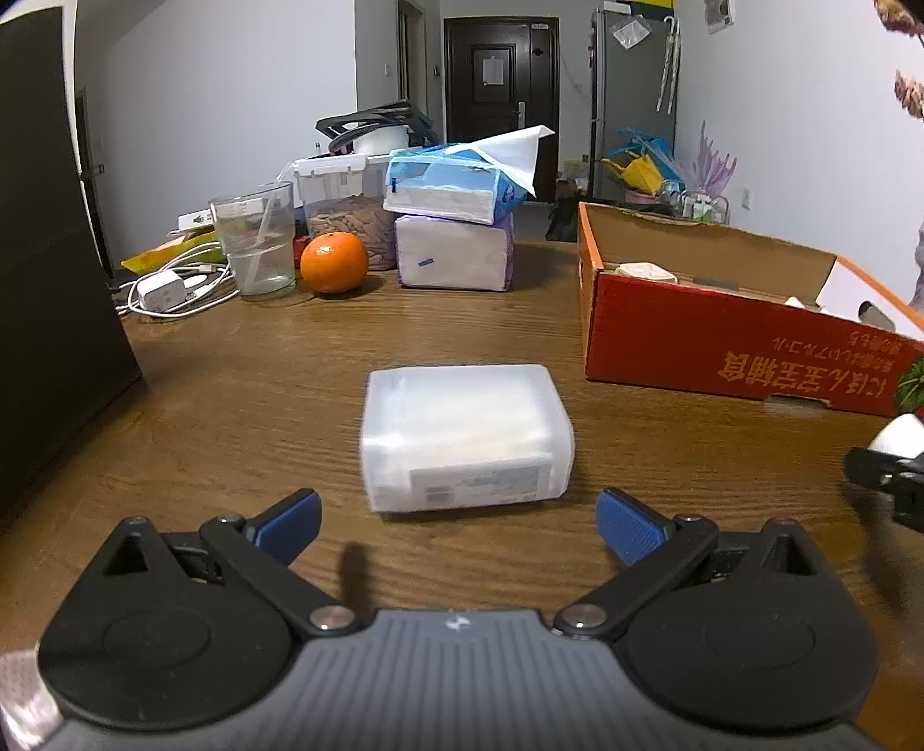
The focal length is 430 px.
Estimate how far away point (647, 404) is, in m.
0.242
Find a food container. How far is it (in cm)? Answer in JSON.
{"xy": [341, 202], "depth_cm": 40.0}
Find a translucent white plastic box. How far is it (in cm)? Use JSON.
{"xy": [465, 435], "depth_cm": 16.5}
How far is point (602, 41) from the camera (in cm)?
202.1
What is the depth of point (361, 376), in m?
0.273
